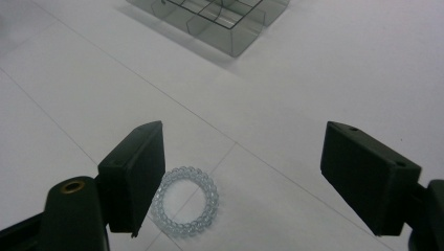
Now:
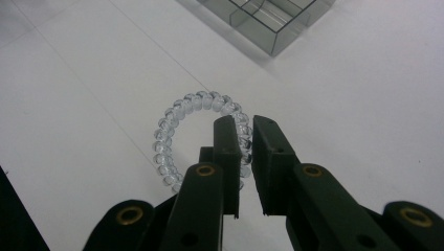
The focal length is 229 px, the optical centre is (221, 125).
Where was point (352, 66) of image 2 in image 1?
[316, 57]
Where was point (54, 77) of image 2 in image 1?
[12, 105]
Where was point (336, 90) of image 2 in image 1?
[303, 81]
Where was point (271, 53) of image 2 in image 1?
[232, 54]
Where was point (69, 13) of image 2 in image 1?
[31, 43]
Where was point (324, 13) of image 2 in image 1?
[281, 12]
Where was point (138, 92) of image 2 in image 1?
[100, 108]
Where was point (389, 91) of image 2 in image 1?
[356, 75]
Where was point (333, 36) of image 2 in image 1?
[293, 32]
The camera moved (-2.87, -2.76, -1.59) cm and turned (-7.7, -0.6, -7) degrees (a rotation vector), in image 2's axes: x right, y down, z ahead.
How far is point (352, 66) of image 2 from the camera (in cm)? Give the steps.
In image 1: (316, 57)
Lens distortion: small
Corrected for the turn = (316, 57) rotated by (7.7, 0.6, 7) degrees = (333, 35)
Disparity in y = 35 - 66 = -31 px
Pixels from centre = 35 - 125 = -90 px
Depth = (focal length * move down - pixels from centre * move ahead) / disparity = (229 * (-2.76) - (-90) * (-1.59)) / (-31) = (-632.04 - 143.1) / (-31) = -775.14 / (-31) = 25.0 cm
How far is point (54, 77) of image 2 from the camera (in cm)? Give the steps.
In image 1: (12, 105)
Lens distortion: small
Corrected for the turn = (12, 105) rotated by (7.7, 0.6, 7) degrees = (16, 48)
Disparity in x = 16 - 54 = -38 px
Pixels from centre = 16 - 221 = -205 px
Depth = (focal length * move right - pixels from centre * move ahead) / disparity = (229 * (-2.87) - (-205) * (-1.59)) / (-38) = (-657.23 - 325.95) / (-38) = -983.18 / (-38) = 25.9 cm
